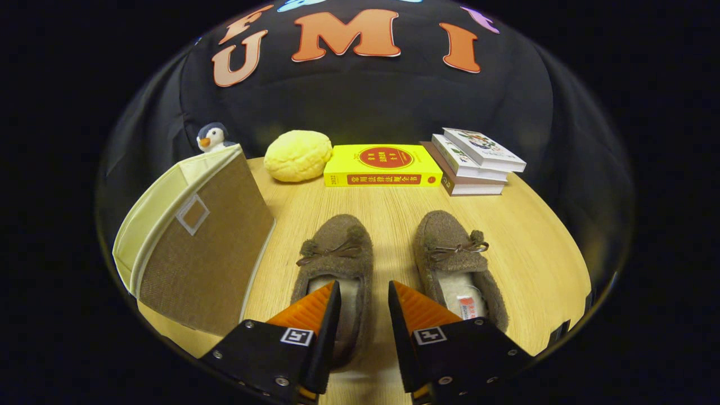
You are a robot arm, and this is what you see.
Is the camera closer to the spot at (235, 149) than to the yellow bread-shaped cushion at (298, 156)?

yes

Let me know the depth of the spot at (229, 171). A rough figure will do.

18 cm

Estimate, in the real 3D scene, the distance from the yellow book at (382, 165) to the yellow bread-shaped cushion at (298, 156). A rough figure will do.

19 cm

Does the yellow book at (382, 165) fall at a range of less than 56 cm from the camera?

yes

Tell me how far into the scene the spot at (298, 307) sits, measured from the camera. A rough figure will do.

10 cm

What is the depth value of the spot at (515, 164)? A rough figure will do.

34 cm

